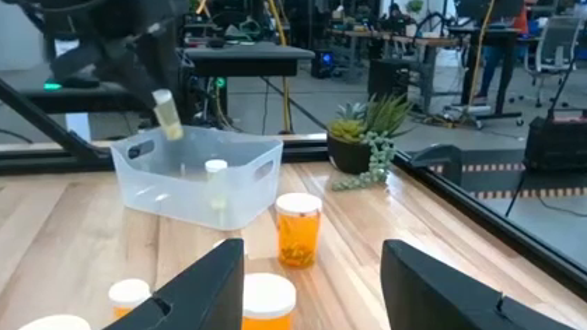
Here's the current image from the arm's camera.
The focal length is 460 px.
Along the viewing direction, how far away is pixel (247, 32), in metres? 1.522 m
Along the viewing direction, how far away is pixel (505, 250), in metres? 0.506 m
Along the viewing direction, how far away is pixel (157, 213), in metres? 0.559 m
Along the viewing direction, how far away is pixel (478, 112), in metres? 4.242 m
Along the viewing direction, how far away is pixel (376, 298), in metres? 0.411 m
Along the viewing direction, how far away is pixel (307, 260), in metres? 0.458 m
